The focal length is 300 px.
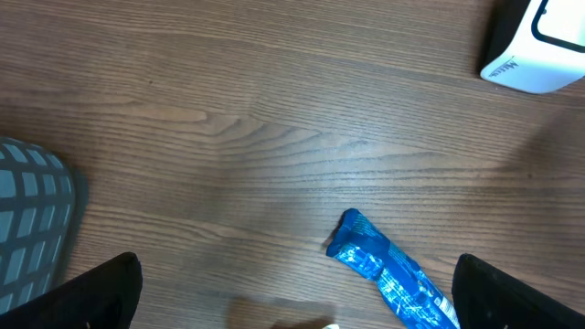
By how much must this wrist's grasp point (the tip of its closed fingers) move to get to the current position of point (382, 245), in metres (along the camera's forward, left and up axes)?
(0.220, -0.096, -0.051)

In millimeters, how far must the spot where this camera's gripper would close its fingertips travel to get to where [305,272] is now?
255

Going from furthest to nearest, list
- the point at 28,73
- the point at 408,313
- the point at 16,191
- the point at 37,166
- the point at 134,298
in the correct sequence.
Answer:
1. the point at 28,73
2. the point at 408,313
3. the point at 37,166
4. the point at 16,191
5. the point at 134,298

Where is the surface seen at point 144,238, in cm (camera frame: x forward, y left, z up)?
(32.9, 16.6, -8.2)

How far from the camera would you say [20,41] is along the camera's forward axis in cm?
33.6

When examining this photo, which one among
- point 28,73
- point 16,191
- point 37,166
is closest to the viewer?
point 16,191

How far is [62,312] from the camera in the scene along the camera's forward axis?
6.4 cm

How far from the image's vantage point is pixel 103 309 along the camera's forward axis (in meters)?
0.078

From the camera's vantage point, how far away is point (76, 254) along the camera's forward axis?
1.066ft

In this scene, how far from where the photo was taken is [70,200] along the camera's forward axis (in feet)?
0.934

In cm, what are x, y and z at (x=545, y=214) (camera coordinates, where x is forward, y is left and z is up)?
(35.0, -30.0, -5.8)

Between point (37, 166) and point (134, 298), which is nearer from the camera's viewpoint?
point (134, 298)

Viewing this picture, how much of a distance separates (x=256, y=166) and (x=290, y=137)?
0.168 ft

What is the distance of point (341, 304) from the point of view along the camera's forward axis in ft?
1.097

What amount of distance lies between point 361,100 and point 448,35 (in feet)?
0.447

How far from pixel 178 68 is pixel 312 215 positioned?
0.229 meters

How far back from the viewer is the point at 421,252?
34.1 centimetres

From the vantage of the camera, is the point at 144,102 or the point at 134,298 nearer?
the point at 134,298

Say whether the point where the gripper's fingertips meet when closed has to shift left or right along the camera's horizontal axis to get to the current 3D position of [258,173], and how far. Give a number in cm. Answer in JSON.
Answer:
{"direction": "left", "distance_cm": 3.9}

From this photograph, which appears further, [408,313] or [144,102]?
[144,102]

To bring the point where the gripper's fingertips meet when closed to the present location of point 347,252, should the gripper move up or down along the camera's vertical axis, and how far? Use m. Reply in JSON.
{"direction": "down", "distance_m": 0.056}

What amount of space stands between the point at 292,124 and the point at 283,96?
3.5 cm

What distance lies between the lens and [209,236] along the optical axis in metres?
0.332

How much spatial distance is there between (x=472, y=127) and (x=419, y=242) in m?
0.151

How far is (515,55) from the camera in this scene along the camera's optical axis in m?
0.303

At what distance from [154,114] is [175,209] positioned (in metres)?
0.111

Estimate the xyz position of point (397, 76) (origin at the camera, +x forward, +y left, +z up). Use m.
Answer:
(0.351, -0.123, 0.106)
